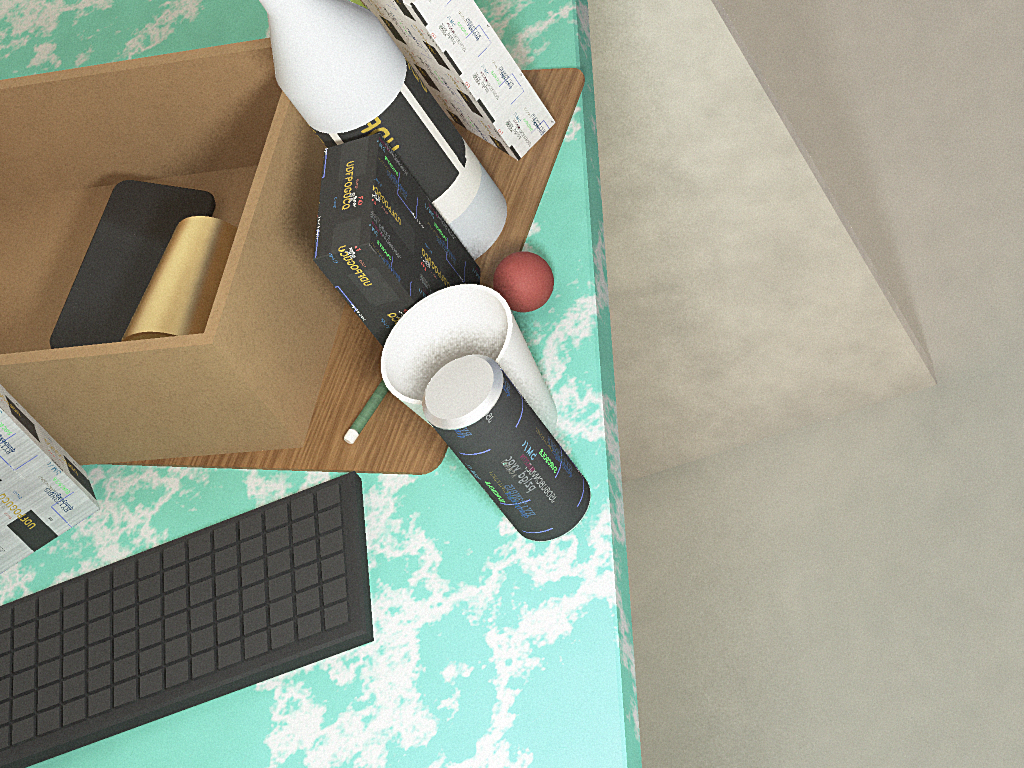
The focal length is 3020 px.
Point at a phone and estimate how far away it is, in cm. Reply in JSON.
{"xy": [124, 259], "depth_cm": 214.0}
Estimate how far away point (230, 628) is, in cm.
191.2
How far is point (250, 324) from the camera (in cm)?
195.4
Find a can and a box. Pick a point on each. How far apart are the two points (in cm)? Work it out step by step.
Can: at (506, 447), depth ≈ 178.6 cm
Box: at (383, 235), depth ≈ 188.3 cm
Gap across the image ≈ 15.1 cm
Depth gap = 188.3 - 178.6 = 9.7 cm
Straight-line distance = √(gap across the image² + depth gap²) = √(15.1² + 9.7²) = 17.9 cm
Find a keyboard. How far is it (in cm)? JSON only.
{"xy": [185, 622], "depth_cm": 193.3}
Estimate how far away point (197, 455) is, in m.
2.037
